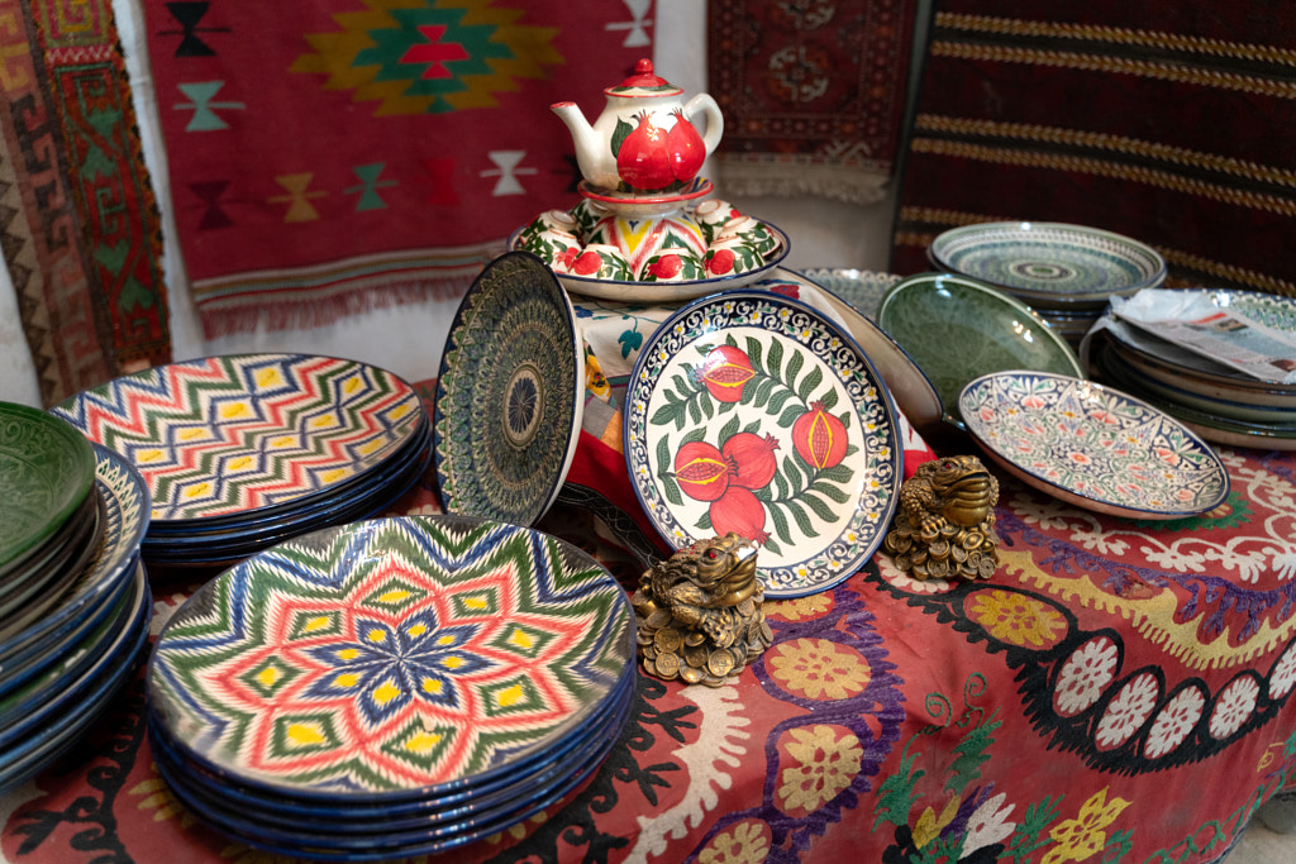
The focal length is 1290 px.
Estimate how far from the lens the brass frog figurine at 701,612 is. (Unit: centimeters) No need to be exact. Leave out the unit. 92
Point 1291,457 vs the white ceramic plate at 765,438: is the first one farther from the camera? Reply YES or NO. YES
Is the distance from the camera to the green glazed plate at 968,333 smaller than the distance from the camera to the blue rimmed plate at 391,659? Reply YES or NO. NO
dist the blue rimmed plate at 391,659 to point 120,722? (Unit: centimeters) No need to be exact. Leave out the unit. 20
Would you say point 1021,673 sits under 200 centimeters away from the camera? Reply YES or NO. YES
